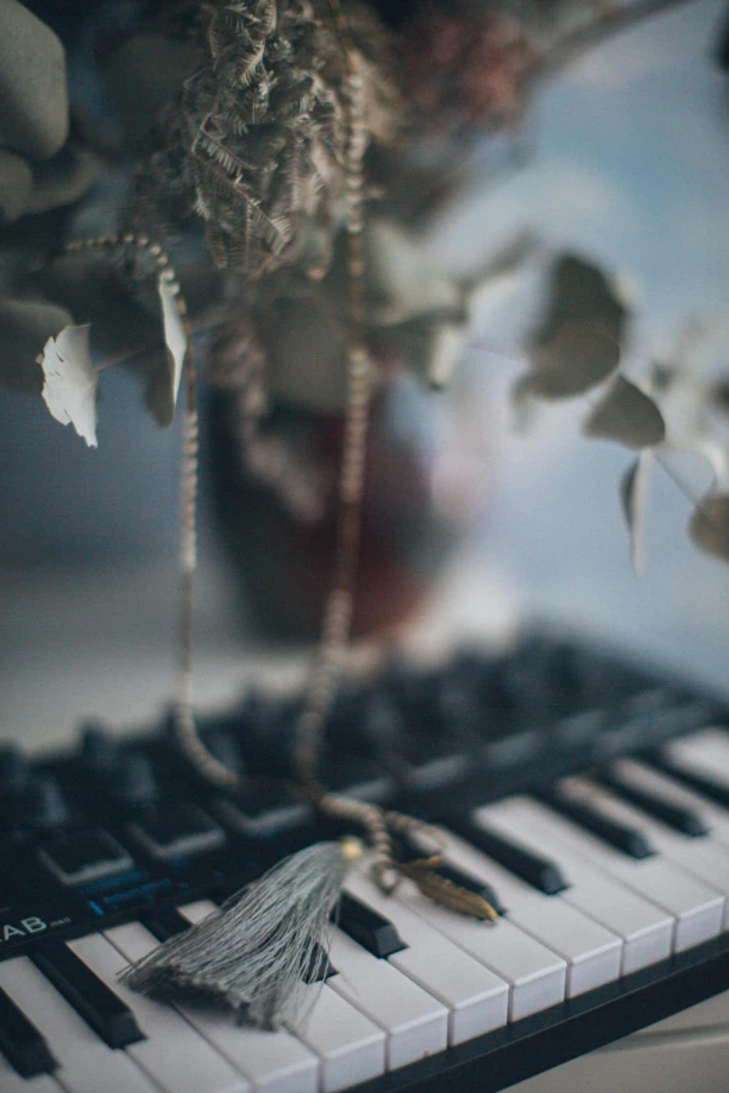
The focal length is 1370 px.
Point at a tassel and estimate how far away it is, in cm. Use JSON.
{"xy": [257, 941], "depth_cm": 33.8}
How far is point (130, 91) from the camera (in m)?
0.367
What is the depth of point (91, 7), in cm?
43.9
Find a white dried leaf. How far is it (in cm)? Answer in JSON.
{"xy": [173, 352], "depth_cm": 33.9}
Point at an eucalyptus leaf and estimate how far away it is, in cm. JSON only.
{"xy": [577, 330], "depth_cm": 39.0}
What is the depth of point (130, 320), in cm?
37.2
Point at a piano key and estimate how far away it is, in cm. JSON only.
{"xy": [645, 880], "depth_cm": 38.4}
